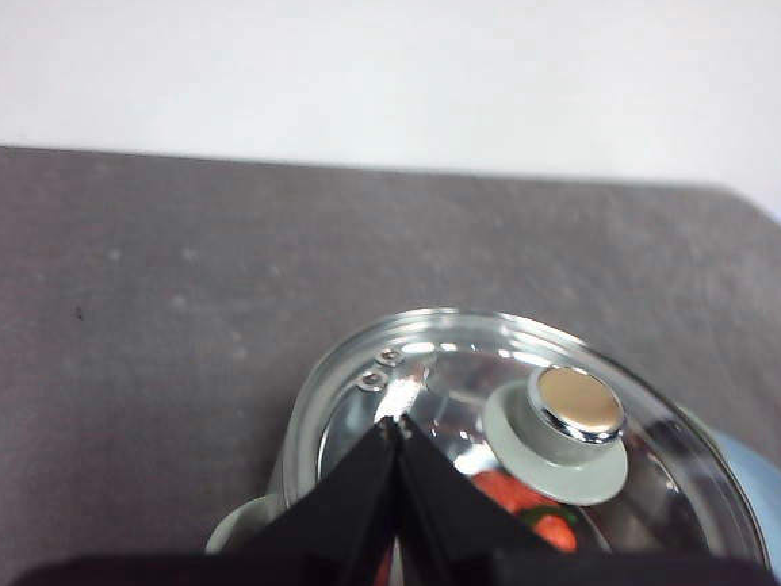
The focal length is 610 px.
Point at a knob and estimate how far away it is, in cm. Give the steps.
Pixel: (566, 422)
Edges: (485, 435), (620, 435)
Span in the image = 620 - 485 = 135 px
Actual span ≈ 5.8 cm
Depth = focal length × actual span / span in the image = 610 × 5.8 / 135 = 26.2 cm
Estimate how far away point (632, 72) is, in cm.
85.8
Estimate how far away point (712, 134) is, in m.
0.99
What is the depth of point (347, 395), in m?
0.33
